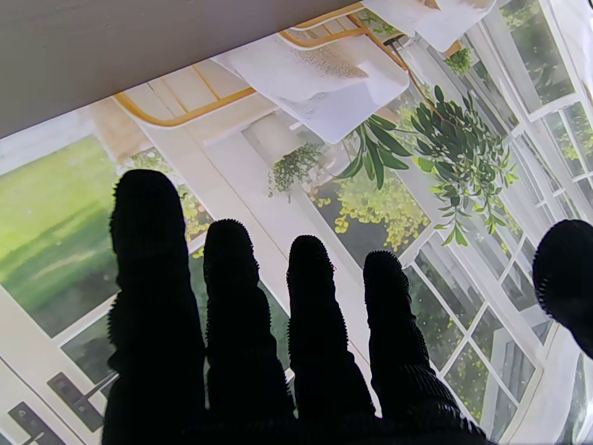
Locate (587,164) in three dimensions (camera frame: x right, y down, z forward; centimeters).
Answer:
(80.6, -16.0, 88.7)

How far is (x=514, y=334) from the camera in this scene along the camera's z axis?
607 mm

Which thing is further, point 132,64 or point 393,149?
point 393,149

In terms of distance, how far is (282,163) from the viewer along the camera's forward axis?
519 mm

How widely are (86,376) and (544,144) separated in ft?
3.42

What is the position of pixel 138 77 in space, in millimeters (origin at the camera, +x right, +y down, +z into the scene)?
(-202, -186, 439)

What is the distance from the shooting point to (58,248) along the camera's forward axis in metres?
0.39

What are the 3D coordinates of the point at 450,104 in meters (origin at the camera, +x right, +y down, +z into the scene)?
(0.333, -0.254, 0.710)

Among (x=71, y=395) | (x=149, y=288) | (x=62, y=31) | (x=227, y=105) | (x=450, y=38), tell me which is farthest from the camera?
(x=450, y=38)

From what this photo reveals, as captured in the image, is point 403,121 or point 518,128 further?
point 518,128

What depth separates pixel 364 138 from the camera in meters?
0.59

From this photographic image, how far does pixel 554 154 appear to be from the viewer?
2.756ft

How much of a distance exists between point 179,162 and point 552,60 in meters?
0.95

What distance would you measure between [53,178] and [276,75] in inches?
13.69

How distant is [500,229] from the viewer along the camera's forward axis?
666 millimetres

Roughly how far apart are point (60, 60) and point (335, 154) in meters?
0.37

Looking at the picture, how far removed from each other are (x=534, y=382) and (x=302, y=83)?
2.217 feet

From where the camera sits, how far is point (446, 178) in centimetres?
64.2

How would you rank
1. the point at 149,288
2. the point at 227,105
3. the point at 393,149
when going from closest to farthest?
1. the point at 149,288
2. the point at 227,105
3. the point at 393,149

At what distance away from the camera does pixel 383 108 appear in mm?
628

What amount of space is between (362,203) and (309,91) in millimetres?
210

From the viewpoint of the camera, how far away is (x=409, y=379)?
0.11 metres
